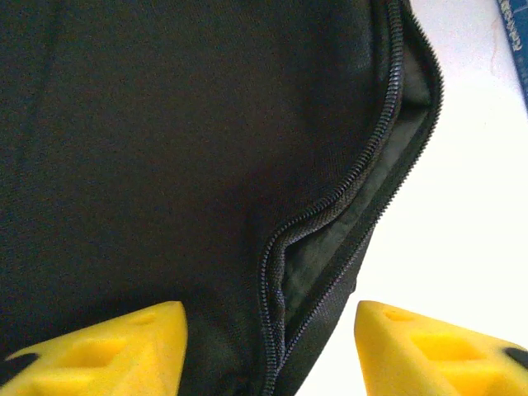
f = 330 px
From the end effector's own viewpoint, up or down to point at the blue paperback book? up
Approach-axis distance from fingertips to the blue paperback book, please. approx. 14.5 cm
I need to center on the blue paperback book. Shift left or right? right
